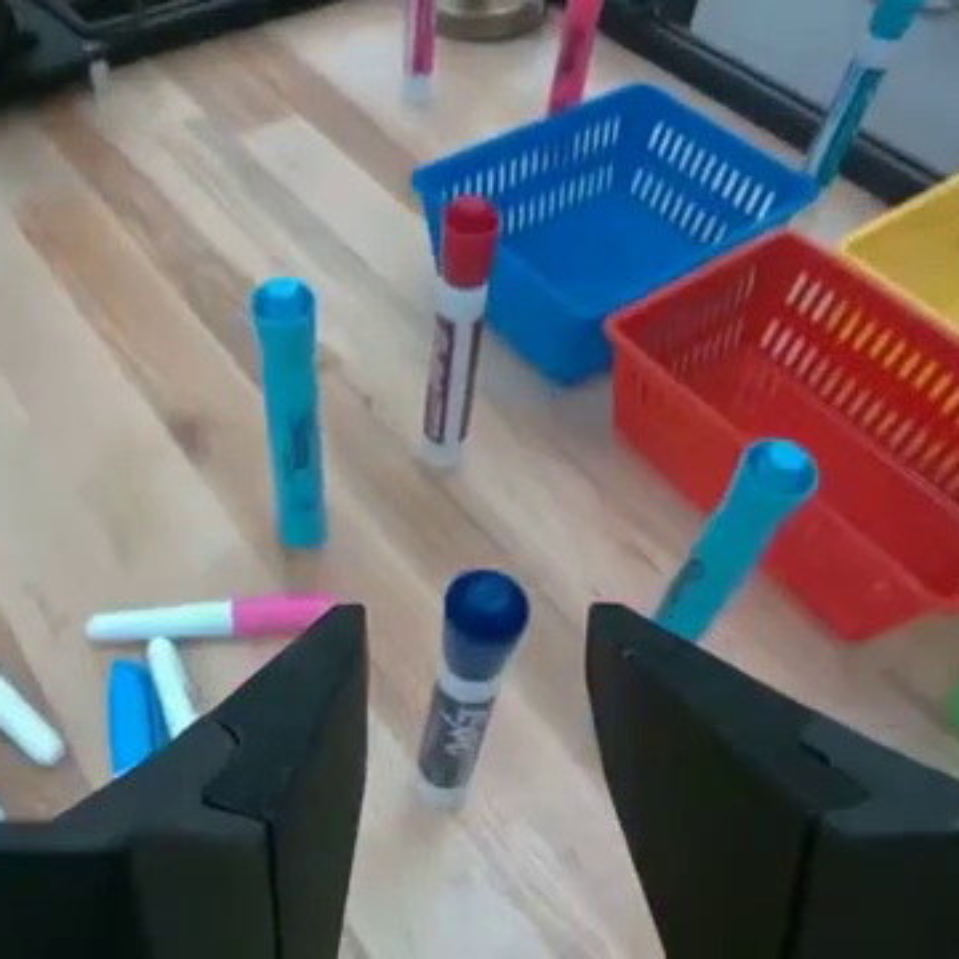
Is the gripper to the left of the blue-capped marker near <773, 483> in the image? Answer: Yes
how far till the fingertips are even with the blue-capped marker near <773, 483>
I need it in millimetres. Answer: About 100 millimetres
